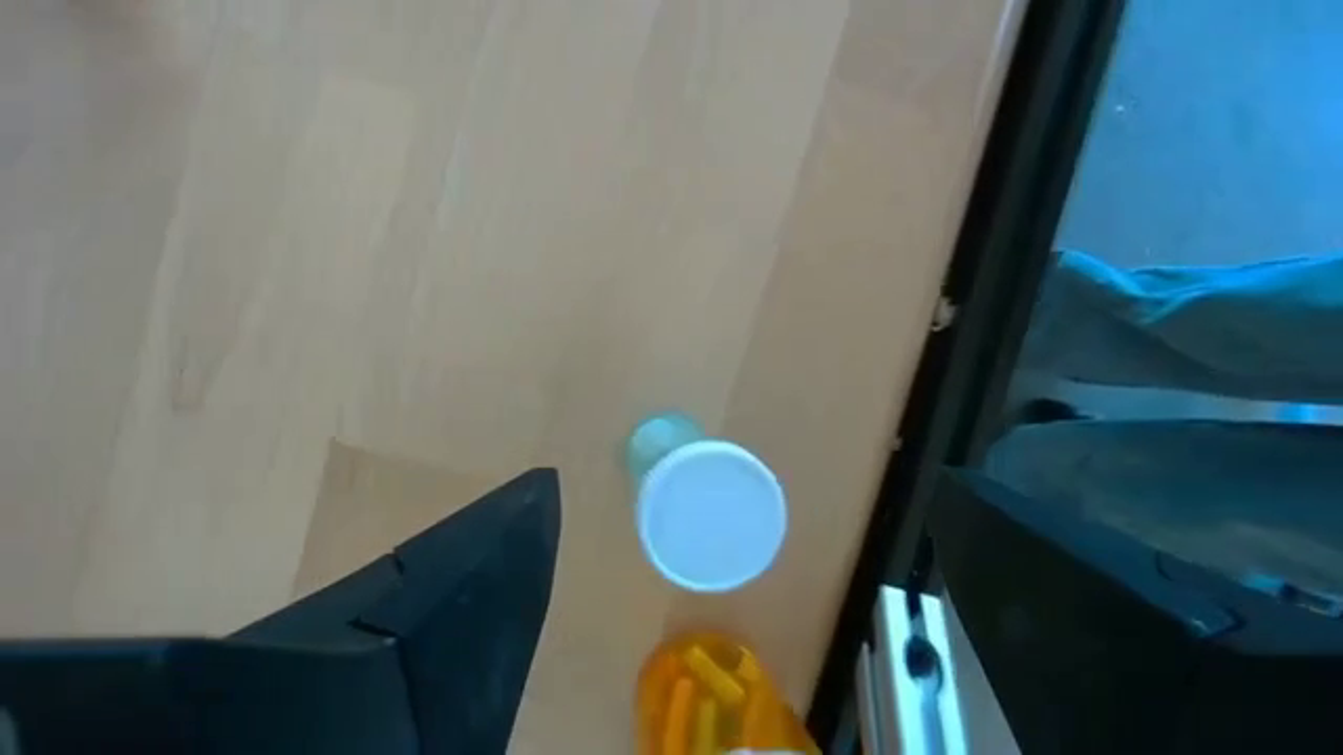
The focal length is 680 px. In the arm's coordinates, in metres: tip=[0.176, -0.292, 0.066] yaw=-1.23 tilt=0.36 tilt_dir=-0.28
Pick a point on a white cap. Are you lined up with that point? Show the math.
White cap: pixel (710, 510)
Where the gripper would land: (723, 488)
Gap right in the image: about -0.002 m
Gap up in the image: about -0.003 m
Image right, in the arm's axes = (cos(yaw), sin(yaw)) = (cos(-1.23), sin(-1.23)) = (0.334, -0.942)
Image up, in the arm's axes = (-sin(yaw), cos(yaw)) = (0.942, 0.334)
Move = gap right * image right + gap up * image up = -0.002 * (0.334, -0.942) + (-0.003) * (0.942, 0.334) = (-0.003, 0.001) m
Goal = tip + move = (0.176, -0.292) + (-0.003, 0.001) = (0.173, -0.291) m
Length of the move = sqrt((-0.003)^2 + 0.001^2) = 0.003 m
Lined up (within 0.02 m)? 0.003 < 0.02, so yes
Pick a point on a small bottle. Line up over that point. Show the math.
Small bottle: pixel (716, 712)
Where the gripper would land: (723, 488)
Gap right in the image: about 0.013 m
Gap up in the image: about -0.069 m
Image right, in the arm's axes = (cos(yaw), sin(yaw)) = (cos(-1.23), sin(-1.23)) = (0.334, -0.942)
Image up, in the arm's axes = (-sin(yaw), cos(yaw)) = (0.942, 0.334)
Move = gap right * image right + gap up * image up = 0.013 * (0.334, -0.942) + (-0.069) * (0.942, 0.334) = (-0.061, -0.035) m
Goal = tip + move = (0.176, -0.292) + (-0.061, -0.035) = (0.115, -0.327) m
Length of the move = sqrt((-0.061)^2 + (-0.035)^2) = 0.070 m
Lined up to begin with (within 0.02 m)? 0.070 >= 0.02, so no
